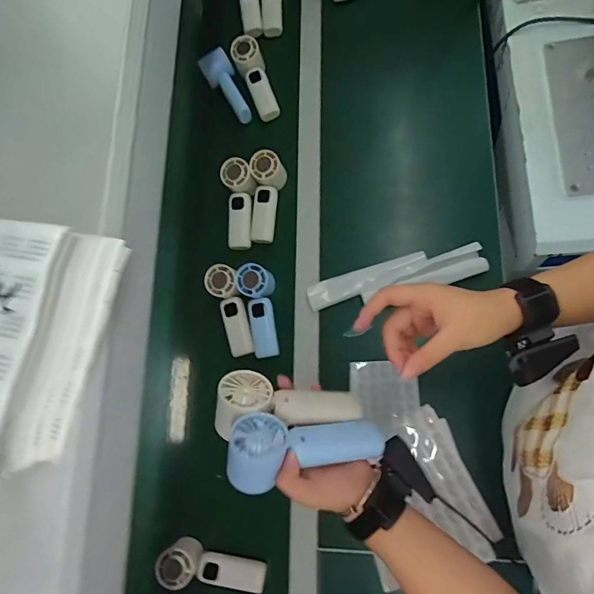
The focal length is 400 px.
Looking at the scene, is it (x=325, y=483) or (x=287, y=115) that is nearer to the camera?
(x=325, y=483)

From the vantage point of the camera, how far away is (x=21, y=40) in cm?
33.0

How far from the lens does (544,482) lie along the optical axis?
0.301 m

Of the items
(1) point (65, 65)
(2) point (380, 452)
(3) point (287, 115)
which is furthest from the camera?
(3) point (287, 115)

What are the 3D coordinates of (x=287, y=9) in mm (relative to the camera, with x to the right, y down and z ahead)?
(-14, -573, 851)

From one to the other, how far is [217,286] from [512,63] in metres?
0.601

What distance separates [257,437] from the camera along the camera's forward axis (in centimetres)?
36.3

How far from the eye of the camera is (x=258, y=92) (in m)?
0.775

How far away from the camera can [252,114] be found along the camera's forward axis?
0.776m

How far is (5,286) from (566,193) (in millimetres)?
686

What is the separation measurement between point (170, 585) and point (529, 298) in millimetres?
591

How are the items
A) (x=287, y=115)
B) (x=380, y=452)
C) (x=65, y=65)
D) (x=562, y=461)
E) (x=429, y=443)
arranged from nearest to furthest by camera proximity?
(x=562, y=461) < (x=65, y=65) < (x=380, y=452) < (x=429, y=443) < (x=287, y=115)

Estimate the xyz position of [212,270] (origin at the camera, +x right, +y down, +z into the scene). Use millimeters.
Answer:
(-134, -40, 662)

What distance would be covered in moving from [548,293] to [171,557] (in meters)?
0.581

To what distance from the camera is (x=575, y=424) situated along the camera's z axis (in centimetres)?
28.8

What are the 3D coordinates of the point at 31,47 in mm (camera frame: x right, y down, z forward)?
(-201, -188, 333)

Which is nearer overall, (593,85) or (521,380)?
(521,380)

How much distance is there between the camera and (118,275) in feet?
0.753

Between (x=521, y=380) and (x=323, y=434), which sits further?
(x=323, y=434)

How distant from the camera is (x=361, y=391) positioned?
59.7cm

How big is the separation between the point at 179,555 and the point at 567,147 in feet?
2.733

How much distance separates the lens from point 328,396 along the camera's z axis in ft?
1.405

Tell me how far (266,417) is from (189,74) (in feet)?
2.334
